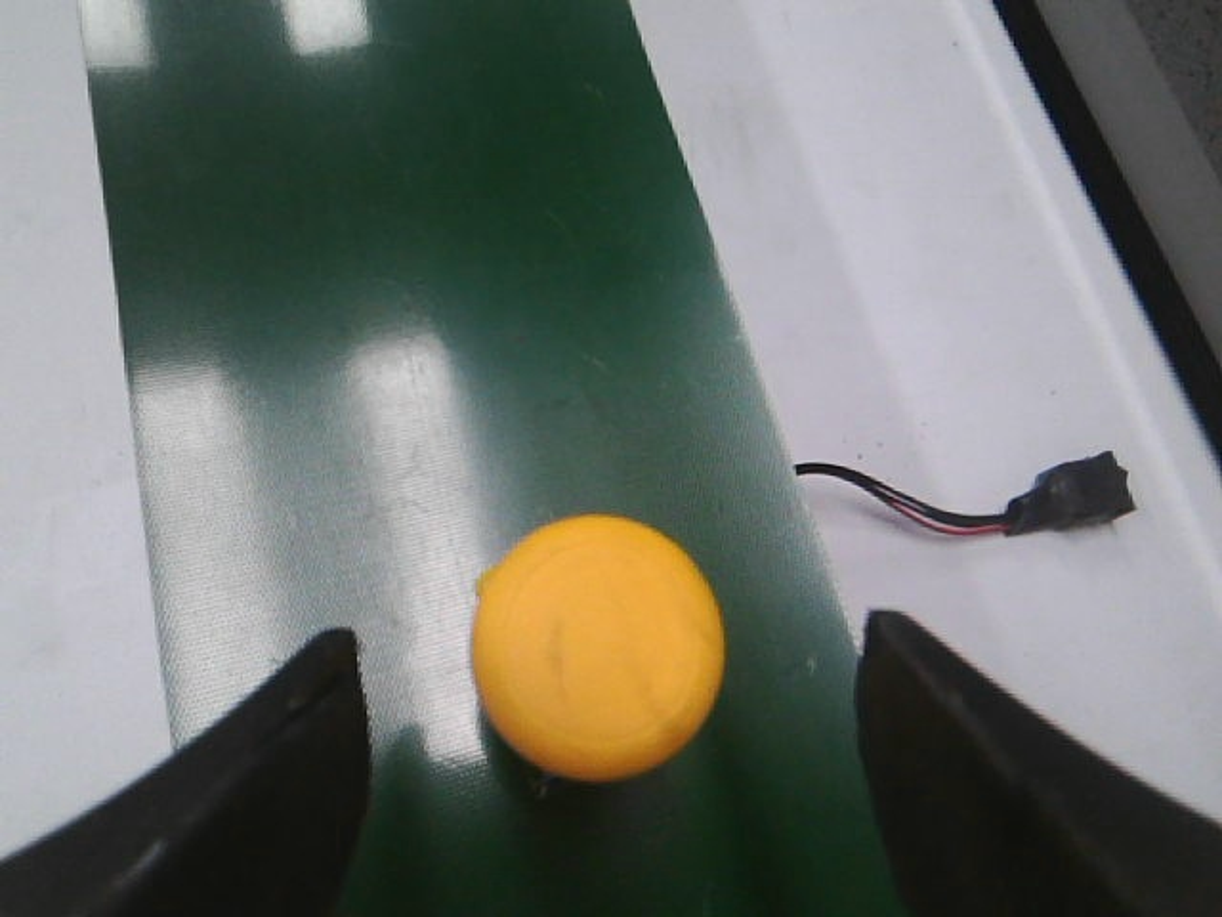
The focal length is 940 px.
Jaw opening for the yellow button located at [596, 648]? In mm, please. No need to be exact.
roughly 40 millimeters
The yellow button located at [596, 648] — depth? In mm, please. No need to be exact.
roughly 141 millimeters
